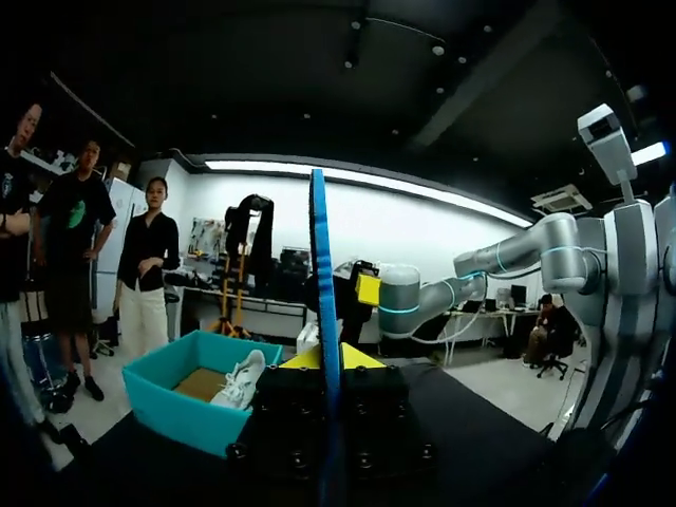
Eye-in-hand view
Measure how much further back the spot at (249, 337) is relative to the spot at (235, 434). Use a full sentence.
The depth of the spot at (249, 337) exceeds that of the spot at (235, 434) by 6.1 feet.
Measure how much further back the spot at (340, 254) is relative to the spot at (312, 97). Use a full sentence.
The depth of the spot at (340, 254) exceeds that of the spot at (312, 97) by 3.0 feet.
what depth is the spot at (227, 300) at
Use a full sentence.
The estimated depth of the spot at (227, 300) from the camera is 9.3 feet.
